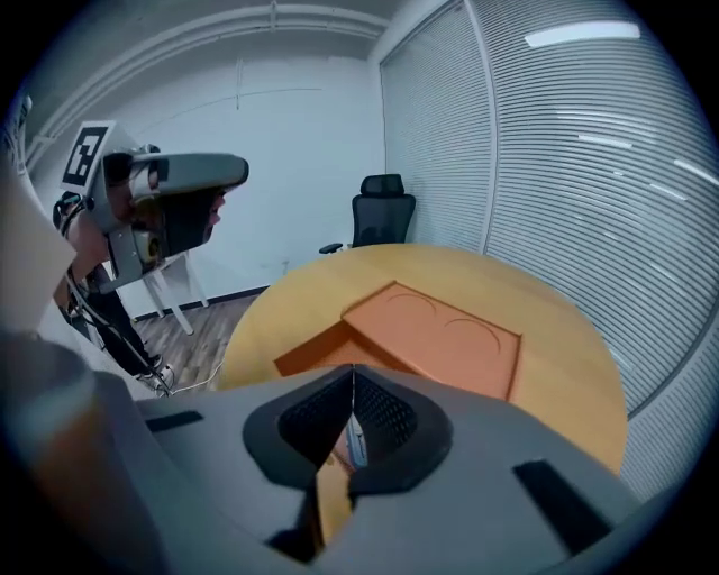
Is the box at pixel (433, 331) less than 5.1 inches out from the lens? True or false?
False.

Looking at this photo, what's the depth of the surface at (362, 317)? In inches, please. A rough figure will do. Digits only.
10

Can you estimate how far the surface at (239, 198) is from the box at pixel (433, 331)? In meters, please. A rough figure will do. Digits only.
1.98

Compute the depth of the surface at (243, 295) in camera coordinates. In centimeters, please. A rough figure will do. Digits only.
185

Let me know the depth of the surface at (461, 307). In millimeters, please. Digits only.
369

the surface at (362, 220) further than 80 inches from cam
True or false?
False.

